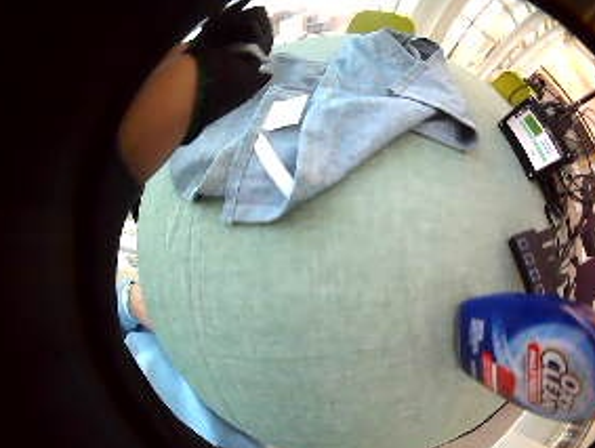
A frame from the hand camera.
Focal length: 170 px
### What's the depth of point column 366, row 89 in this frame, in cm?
Approximately 15.2 cm.

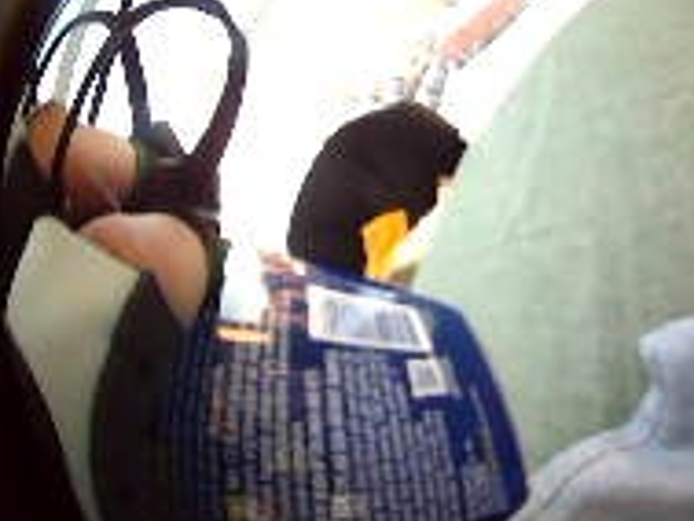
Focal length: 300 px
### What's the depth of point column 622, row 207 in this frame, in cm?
Approximately 10.0 cm.

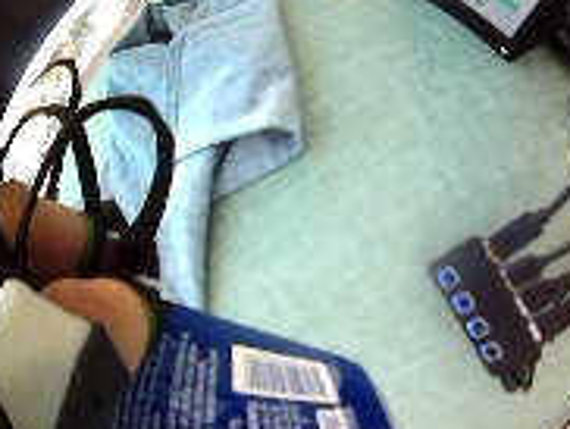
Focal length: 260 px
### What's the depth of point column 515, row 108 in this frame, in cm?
Approximately 12.0 cm.

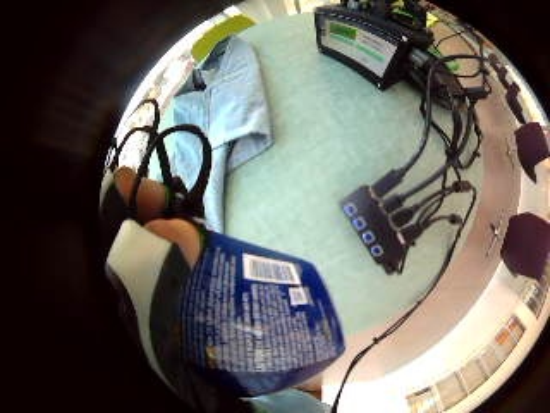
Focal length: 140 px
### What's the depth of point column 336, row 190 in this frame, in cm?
Approximately 16.9 cm.

